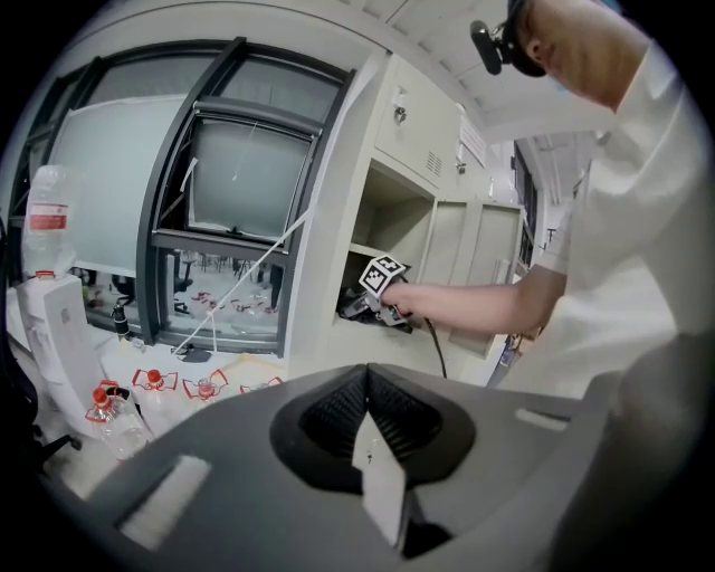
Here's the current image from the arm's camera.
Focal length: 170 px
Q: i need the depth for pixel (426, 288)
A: The camera is 0.353 m from pixel (426, 288).
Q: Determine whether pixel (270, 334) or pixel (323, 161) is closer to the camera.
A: It looks like pixel (323, 161) is nearer.
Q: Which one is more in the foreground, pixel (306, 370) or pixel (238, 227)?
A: I'd say pixel (306, 370).
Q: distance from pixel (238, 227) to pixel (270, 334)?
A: Roughly 0.776 m in a straight line.
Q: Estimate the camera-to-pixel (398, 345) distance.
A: Pixel (398, 345) sits about 0.518 m away.
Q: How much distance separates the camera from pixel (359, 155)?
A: I'd estimate 0.336 m.
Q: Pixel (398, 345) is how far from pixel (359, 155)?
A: I'd say 0.545 m.
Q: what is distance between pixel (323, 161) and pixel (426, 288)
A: roughly 0.977 m
